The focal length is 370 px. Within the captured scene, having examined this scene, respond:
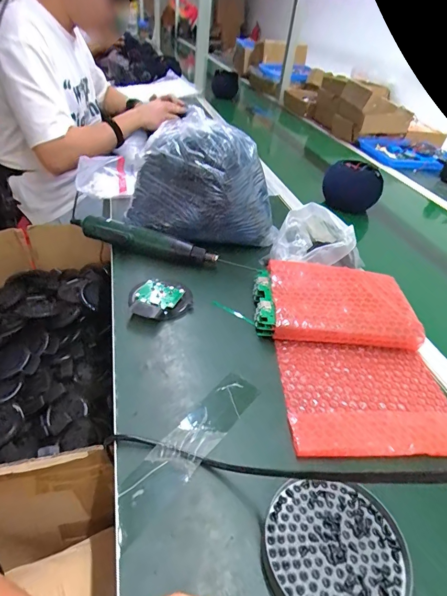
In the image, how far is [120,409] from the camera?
15.50 inches

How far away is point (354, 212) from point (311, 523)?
2.486ft

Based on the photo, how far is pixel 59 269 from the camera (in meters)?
0.965

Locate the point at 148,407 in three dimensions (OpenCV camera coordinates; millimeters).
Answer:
(-83, 120, 401)

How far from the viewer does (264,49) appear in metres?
2.307

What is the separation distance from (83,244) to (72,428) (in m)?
0.438

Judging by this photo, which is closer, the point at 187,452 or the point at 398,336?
the point at 187,452

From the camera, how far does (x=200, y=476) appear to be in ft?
1.123

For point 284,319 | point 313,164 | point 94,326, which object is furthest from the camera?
point 313,164

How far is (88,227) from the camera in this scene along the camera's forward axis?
2.043 ft

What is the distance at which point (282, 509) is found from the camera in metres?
0.317

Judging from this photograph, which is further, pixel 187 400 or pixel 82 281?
pixel 82 281

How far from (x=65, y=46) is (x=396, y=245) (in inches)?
49.91

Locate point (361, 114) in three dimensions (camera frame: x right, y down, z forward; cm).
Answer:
(49.7, -66.3, 132.0)

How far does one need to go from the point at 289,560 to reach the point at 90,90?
1361 millimetres

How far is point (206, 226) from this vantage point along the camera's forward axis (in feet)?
2.041

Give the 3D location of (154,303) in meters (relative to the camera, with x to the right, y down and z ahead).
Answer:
(-0.095, 0.008, 0.506)

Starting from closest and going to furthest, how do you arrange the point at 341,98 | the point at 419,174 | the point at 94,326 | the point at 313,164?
the point at 94,326
the point at 419,174
the point at 341,98
the point at 313,164

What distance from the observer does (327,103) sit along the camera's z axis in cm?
147.6

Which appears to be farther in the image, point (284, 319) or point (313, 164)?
point (313, 164)

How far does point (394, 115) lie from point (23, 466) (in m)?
1.519

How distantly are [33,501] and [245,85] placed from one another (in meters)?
2.722

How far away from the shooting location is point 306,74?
200.7 centimetres
